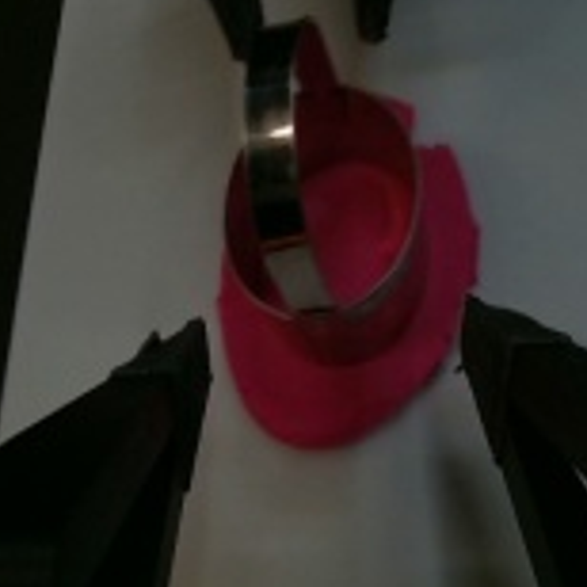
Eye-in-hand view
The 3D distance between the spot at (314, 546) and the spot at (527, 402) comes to 9.6 cm.
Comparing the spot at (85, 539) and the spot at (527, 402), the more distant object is the spot at (527, 402).
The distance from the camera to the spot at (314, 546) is 18.8 cm.
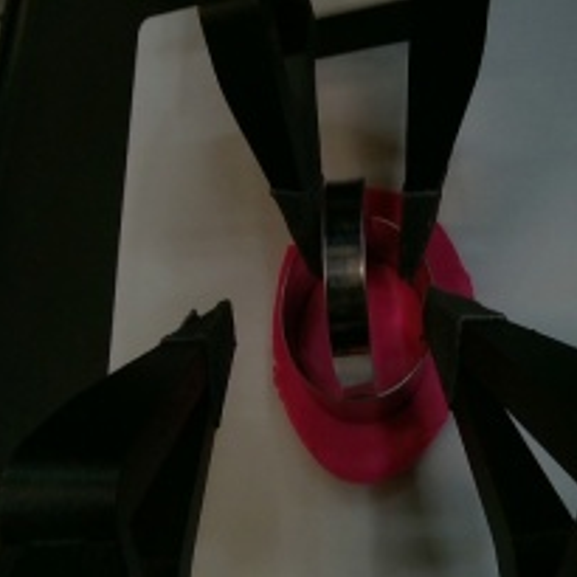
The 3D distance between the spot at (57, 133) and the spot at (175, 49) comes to 8.5 cm.
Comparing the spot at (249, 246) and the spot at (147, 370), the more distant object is the spot at (249, 246).
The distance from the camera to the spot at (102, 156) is 26.9 cm.
